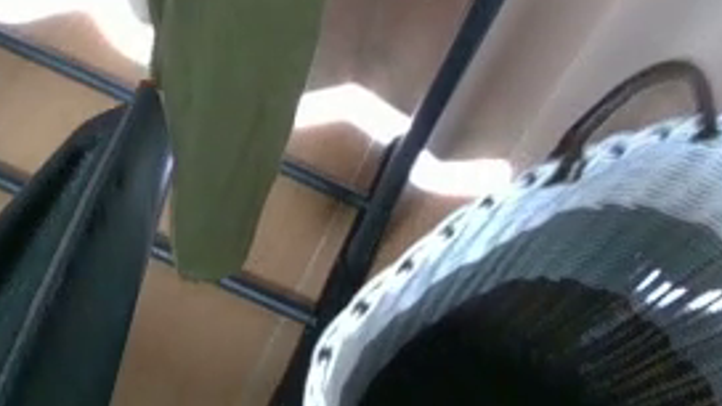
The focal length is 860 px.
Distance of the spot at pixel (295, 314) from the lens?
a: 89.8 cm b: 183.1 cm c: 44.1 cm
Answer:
a: 89.8 cm
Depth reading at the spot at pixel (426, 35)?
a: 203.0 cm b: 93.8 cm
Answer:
b: 93.8 cm
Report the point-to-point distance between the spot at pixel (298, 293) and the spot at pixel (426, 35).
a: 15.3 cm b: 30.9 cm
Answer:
b: 30.9 cm
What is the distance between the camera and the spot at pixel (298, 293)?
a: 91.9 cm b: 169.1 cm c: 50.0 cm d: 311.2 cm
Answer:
a: 91.9 cm
